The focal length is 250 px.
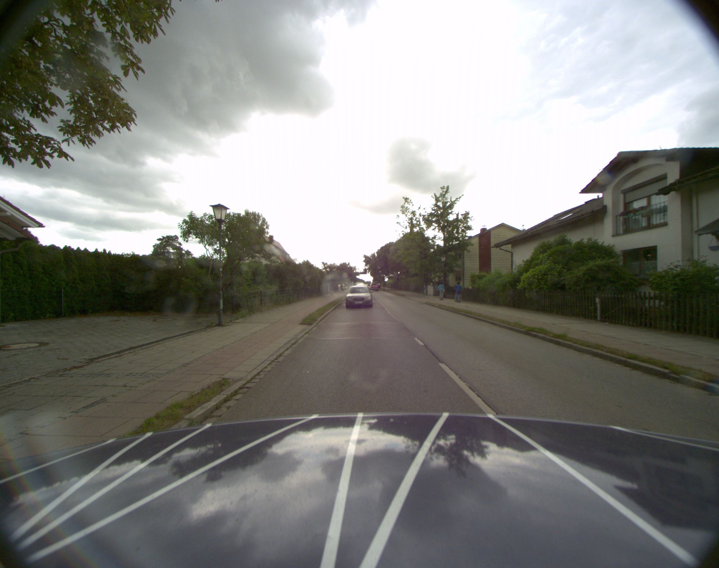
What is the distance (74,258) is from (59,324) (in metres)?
3.31

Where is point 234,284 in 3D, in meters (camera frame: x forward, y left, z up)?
(12.85, 6.45, 0.11)

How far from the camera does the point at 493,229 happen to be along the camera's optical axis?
31.2 metres

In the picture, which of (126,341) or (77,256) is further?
(77,256)

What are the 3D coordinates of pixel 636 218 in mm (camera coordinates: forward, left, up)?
(11545, -12584, 3096)

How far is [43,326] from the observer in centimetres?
822

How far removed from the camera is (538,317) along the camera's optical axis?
10487 mm

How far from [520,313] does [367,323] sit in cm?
730

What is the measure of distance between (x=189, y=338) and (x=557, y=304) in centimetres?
1354

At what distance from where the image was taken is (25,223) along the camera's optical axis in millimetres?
11822

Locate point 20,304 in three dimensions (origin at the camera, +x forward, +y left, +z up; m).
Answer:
(8.36, 11.29, -0.58)

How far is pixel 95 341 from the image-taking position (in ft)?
21.8

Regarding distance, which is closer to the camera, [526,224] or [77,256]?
[77,256]

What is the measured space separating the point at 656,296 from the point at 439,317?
682 cm

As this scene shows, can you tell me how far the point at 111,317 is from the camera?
34.3 feet

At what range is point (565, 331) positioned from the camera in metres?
7.71

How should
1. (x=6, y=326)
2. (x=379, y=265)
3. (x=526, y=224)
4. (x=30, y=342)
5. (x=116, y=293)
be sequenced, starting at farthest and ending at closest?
(x=379, y=265)
(x=526, y=224)
(x=116, y=293)
(x=6, y=326)
(x=30, y=342)

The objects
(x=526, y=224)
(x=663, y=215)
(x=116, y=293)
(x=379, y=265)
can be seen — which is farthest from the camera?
(x=379, y=265)

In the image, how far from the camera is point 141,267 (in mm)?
11767

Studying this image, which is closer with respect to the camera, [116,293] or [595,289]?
[595,289]

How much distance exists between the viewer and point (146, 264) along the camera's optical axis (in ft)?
39.1

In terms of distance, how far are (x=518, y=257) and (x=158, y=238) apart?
5310 centimetres

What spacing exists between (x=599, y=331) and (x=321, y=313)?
35.0ft
